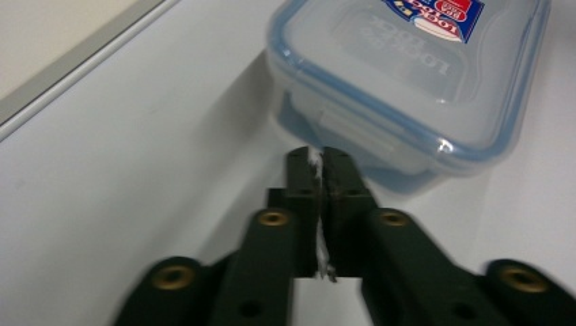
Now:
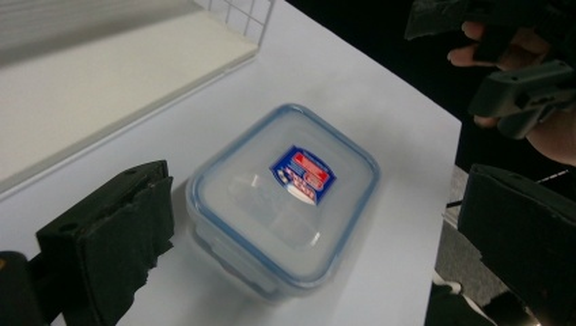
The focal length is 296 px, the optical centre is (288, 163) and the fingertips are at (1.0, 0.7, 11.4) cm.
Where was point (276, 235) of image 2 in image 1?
[415, 89]
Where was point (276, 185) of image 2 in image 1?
[397, 20]
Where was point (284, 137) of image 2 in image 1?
out of view
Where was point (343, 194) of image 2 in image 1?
[499, 26]
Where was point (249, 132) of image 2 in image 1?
out of view
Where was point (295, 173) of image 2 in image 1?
[421, 2]
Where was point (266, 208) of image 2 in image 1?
[391, 52]
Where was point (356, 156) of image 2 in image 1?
out of view
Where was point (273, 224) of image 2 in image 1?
[406, 74]
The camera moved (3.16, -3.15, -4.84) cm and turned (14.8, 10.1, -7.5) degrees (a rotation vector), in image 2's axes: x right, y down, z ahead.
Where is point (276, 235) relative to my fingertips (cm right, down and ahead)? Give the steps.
Match in image 1: (415, 89)
Lens distortion: small
Corrected for the turn = (415, 89) rotated by (-14.8, -10.1, 7.5) degrees = (358, 181)
Disparity in x = 358 - 276 = 82 px
Pixels from centre = 358 - 288 = 70 px
Depth = (focal length * move right - pixels from centre * move ahead) / disparity = (296 * 3.16 - 70 * (-4.84)) / 82 = (935.36 - (-338.8)) / 82 = 1274.16 / 82 = 15.5 cm
Right of the camera = (x - centre x) * depth / focal length = (276 - 288) * 15.5 / 296 = -0.6 cm
Down from the camera = (y - centre y) * depth / focal length = (235 - 163) * 15.5 / 296 = 3.8 cm
From the fingertips = (right, down, depth) - fingertips = (-0.6, 3.8, 15.5) - (1.0, 0.7, 11.4) = (-1.6, 3.1, 4.1) cm
Between the fingers? no
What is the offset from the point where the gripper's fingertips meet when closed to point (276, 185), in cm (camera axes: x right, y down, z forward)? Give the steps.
Match in image 1: (397, 20)
Lens distortion: small
Corrected for the turn = (397, 20) rotated by (-14.8, -10.1, 7.5) degrees = (346, 120)
Disparity in x = 346 - 276 = 70 px
Pixels from centre = 346 - 288 = 58 px
Depth = (focal length * move right - pixels from centre * move ahead) / disparity = (296 * 3.16 - 58 * (-4.84)) / 70 = (935.36 - (-280.72)) / 70 = 1216.08 / 70 = 17.4 cm
Right of the camera = (x - centre x) * depth / focal length = (276 - 288) * 17.4 / 296 = -0.7 cm
Down from the camera = (y - centre y) * depth / focal length = (185 - 163) * 17.4 / 296 = 1.3 cm
From the fingertips = (right, down, depth) - fingertips = (-0.7, 1.3, 17.4) - (1.0, 0.7, 11.4) = (-1.7, 0.6, 6.0) cm
Between the fingers? no
